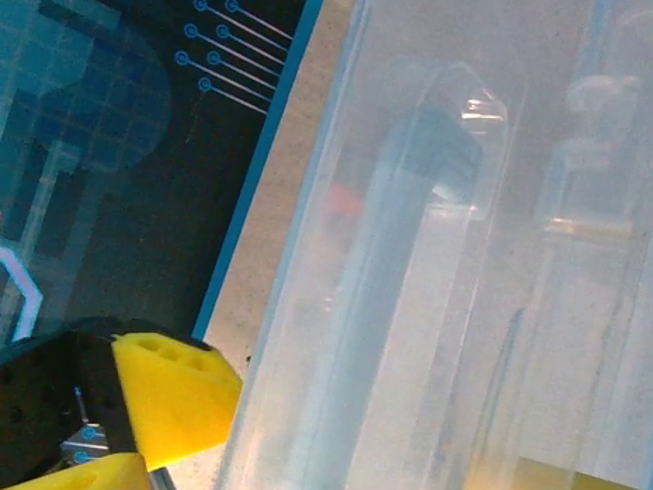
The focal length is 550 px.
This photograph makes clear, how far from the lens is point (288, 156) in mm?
658

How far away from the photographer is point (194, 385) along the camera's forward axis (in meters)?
0.203

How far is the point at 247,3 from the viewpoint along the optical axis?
752 mm

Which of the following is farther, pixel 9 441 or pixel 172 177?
pixel 172 177

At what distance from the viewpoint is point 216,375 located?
0.206m

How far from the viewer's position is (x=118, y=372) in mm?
211

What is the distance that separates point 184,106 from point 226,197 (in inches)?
5.32

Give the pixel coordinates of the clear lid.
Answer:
(452, 259)

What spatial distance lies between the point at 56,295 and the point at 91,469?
2.257ft

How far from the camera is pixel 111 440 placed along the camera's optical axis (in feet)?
0.710

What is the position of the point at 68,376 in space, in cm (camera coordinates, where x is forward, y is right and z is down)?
(21.2, -10.4, 5.3)

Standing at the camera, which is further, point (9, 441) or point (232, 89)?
point (232, 89)

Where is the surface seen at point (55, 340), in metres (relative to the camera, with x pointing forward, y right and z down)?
(0.207, -0.106, 0.037)

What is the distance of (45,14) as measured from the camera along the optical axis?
641 millimetres

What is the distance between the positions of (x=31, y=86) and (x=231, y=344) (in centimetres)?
38.7

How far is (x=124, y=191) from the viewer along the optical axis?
0.712 metres

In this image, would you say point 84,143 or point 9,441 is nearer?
point 9,441

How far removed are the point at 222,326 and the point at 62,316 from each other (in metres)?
0.219
